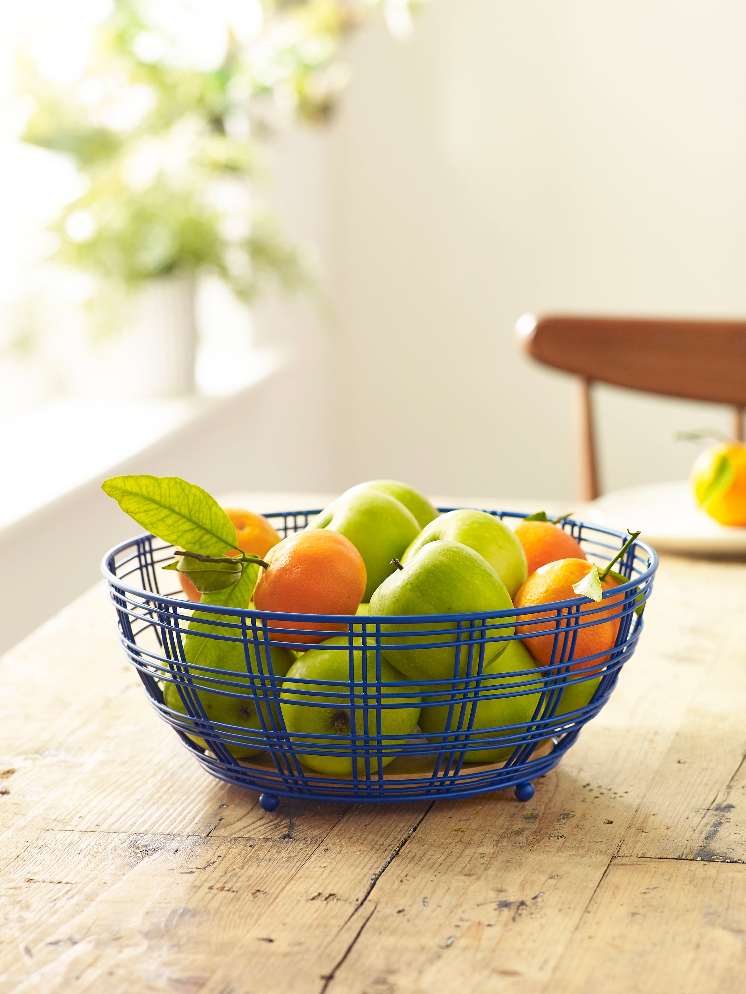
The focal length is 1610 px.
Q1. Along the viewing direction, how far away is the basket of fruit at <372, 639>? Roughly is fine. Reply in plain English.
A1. I'd say 858 mm.

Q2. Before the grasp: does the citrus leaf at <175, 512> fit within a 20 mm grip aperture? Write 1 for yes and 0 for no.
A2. 0

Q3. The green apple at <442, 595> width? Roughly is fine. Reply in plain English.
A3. It measures about 72 mm.

